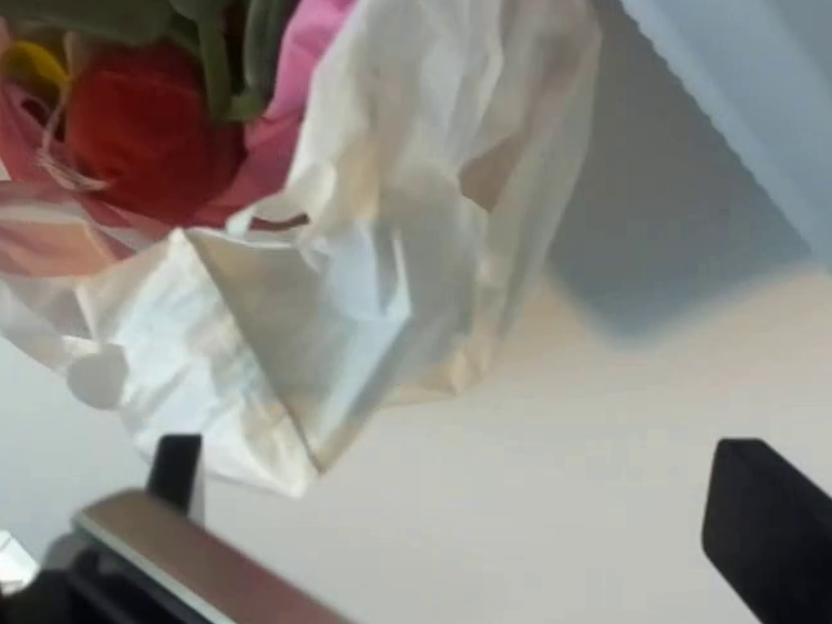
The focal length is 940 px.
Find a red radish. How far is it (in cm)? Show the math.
Position in the image: (150, 127)
Edge pixels: (89, 65), (209, 200)
Size in the image = sqrt((209 - 89)^2 + (200 - 65)^2) = 181 px
Physical size: about 7.2 cm
Distance from the camera = focal length * physical size / size in the image = 940 * 7.2 / 181 = 37.4 cm
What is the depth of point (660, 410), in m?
0.431
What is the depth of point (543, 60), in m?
0.273
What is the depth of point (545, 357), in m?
0.433
